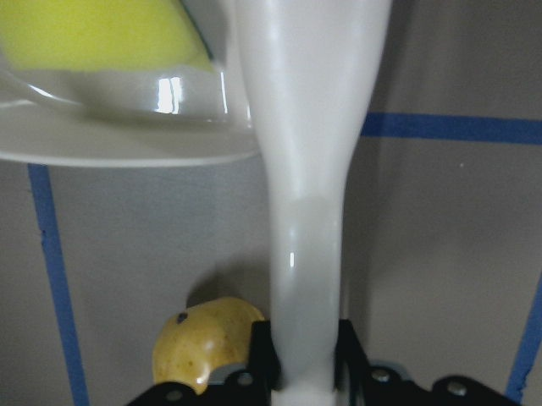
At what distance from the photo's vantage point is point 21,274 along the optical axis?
21.7 centimetres

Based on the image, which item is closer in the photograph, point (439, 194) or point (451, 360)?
point (439, 194)

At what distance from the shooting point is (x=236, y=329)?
0.183m

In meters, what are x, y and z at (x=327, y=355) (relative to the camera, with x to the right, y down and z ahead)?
(0.017, 0.053, 0.132)

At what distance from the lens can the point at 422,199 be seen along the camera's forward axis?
17.4 cm

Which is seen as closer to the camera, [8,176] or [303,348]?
[303,348]

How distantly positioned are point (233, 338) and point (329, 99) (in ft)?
0.386

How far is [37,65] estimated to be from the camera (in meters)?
0.165

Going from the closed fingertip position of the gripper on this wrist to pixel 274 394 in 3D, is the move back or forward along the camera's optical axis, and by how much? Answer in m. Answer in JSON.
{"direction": "back", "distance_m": 0.023}

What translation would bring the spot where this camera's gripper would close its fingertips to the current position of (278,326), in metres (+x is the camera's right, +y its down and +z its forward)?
(-0.010, -0.017, -0.027)

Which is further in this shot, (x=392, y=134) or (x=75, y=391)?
(x=75, y=391)

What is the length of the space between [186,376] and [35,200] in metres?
0.118

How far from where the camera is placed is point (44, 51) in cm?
15.9

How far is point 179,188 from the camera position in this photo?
0.189m

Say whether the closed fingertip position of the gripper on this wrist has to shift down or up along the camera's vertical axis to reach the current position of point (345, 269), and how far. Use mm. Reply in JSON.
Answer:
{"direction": "up", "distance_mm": 26}

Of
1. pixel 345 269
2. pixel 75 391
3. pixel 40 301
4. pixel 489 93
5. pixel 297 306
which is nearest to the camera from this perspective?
pixel 297 306

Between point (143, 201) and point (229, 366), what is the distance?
10.3 centimetres

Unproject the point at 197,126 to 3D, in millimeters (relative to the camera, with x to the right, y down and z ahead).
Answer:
(-35, -33, 176)

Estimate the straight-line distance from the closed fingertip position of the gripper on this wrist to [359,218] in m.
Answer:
0.062

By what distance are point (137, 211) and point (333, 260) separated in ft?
0.371

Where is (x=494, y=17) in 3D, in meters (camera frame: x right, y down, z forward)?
(0.083, -0.070, 0.148)

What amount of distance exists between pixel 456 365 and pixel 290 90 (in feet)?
0.569

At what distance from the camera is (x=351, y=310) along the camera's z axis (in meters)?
0.198

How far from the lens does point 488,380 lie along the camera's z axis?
20.5cm

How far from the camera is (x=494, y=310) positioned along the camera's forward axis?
0.627ft

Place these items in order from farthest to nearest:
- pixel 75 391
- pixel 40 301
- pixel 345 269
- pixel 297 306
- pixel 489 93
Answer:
1. pixel 75 391
2. pixel 40 301
3. pixel 345 269
4. pixel 489 93
5. pixel 297 306
